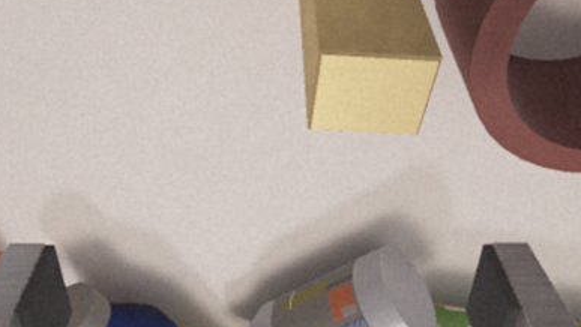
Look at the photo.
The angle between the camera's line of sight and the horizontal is 45 deg.
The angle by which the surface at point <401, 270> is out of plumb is 0 deg.
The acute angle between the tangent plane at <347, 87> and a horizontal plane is 0 deg.
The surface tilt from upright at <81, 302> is 0 deg.
